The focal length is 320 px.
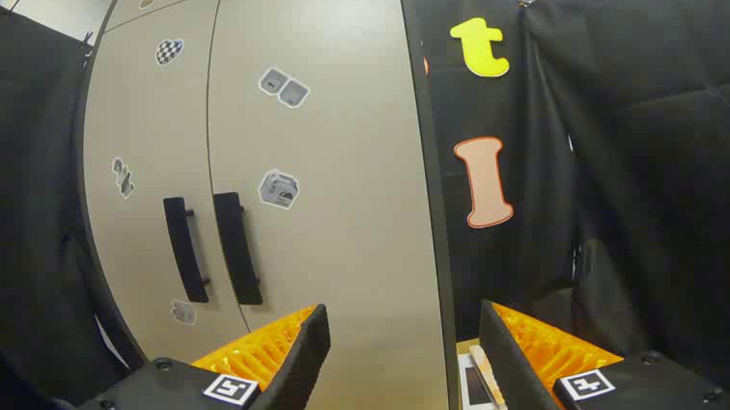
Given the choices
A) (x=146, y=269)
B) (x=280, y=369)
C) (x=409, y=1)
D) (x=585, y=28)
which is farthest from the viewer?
(x=585, y=28)

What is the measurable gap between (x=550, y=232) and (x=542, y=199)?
0.450 ft

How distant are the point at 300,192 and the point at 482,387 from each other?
62.0 centimetres

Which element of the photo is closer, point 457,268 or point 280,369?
point 280,369

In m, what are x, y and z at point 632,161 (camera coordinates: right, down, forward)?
(0.714, -0.115, 0.591)

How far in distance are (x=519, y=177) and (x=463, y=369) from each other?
0.706 meters

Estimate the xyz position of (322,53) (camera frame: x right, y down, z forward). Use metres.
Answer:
(-0.055, -0.198, 0.318)

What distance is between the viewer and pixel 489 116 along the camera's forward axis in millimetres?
917

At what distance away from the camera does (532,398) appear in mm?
67

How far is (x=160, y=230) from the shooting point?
341 mm

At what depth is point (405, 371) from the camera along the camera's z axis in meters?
0.356

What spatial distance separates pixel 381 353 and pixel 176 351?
0.317 metres

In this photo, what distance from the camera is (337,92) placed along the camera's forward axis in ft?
1.059

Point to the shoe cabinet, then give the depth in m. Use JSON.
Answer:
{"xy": [266, 191], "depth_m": 0.335}

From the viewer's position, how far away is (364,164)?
1.081 ft

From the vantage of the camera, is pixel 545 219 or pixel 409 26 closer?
pixel 409 26

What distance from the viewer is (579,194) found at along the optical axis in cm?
85.6

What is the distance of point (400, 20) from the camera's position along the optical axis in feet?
1.024
